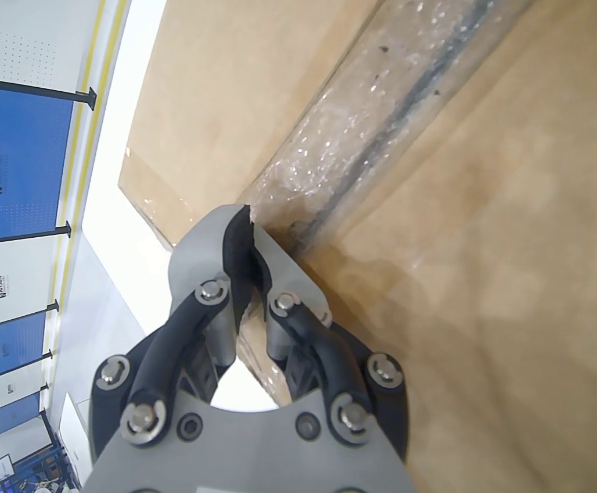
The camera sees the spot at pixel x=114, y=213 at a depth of 47.6 centimeters.
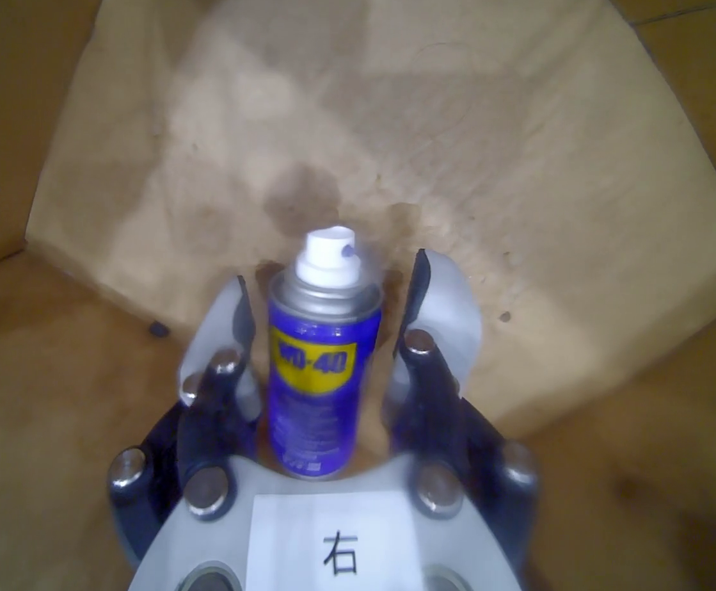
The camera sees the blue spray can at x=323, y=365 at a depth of 9.6 centimeters.
